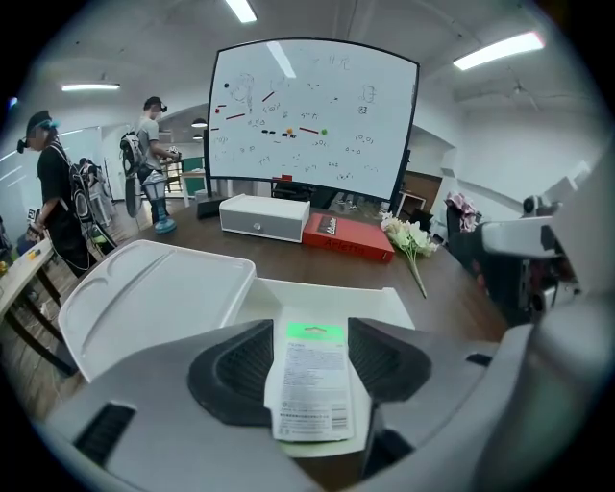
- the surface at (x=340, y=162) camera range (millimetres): 721
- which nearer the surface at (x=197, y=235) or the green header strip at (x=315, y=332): green header strip at (x=315, y=332)
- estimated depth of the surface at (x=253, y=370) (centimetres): 7
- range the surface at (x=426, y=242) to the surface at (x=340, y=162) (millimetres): 590
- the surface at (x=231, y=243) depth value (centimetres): 35
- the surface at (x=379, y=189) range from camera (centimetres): 77
